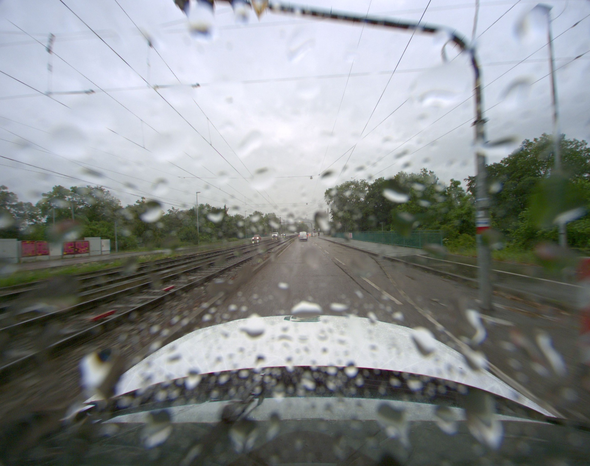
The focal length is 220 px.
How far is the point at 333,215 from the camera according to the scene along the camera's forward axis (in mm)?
57032

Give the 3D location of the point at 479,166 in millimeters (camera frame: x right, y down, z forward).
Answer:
(3500, -1240, 4285)

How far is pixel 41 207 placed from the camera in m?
38.6

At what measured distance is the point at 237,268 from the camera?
1021cm

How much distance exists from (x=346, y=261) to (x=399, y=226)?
11.4 metres

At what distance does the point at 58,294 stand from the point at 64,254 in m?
15.7

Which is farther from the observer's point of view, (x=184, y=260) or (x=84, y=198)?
(x=84, y=198)

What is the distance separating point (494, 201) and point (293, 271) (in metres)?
52.6

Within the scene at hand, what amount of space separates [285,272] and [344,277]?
2.29 m

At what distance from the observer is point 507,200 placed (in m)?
41.2

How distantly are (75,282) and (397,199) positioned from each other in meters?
54.9

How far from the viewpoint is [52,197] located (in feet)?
129

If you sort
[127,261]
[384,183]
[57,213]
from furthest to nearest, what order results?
[384,183] → [57,213] → [127,261]

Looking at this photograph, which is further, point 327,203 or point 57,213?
point 327,203

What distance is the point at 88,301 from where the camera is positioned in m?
5.52

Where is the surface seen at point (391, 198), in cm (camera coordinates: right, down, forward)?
(2310, -817, 5511)

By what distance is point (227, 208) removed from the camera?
233 ft

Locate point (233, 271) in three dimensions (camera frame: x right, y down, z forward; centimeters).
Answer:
(-280, 167, 936)

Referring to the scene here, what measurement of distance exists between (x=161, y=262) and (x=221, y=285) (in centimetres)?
904

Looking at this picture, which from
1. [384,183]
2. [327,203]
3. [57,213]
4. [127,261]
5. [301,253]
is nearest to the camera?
[127,261]

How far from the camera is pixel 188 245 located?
32.7m

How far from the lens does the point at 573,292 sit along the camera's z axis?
2.12 m

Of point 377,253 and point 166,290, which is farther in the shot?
point 377,253
